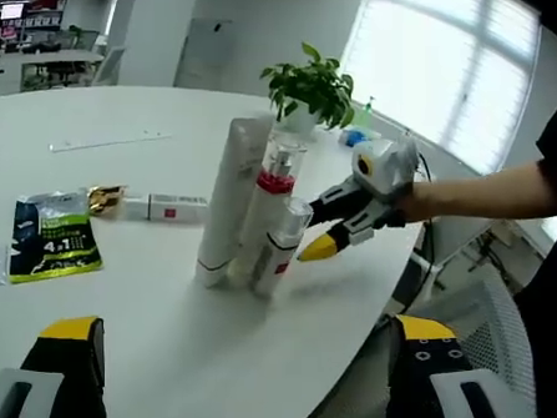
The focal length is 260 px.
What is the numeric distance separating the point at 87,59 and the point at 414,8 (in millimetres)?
3136

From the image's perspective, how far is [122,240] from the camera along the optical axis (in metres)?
0.283

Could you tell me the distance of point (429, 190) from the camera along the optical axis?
32.4 cm

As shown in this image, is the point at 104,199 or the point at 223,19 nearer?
the point at 104,199

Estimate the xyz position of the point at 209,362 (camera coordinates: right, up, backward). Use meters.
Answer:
(-0.059, -0.142, -0.207)

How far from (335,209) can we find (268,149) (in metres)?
0.159

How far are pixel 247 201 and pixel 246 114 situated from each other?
0.877 m

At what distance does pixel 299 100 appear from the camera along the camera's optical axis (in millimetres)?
939

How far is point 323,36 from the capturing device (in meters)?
2.278

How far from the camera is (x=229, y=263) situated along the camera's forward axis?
29.2cm

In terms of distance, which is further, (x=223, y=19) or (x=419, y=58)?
(x=223, y=19)

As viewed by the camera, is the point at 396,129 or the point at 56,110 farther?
the point at 396,129

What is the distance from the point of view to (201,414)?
16.1cm

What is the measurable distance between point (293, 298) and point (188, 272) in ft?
0.427

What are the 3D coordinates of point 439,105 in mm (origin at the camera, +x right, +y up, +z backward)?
(1447, 881, -1883)

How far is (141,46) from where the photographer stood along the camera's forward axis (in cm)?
220.3

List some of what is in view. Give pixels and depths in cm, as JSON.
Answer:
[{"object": "small box", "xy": [172, 209], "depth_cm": 33.6}, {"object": "tall white tube", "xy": [229, 201], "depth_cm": 22.4}]

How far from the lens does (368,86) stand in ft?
7.265
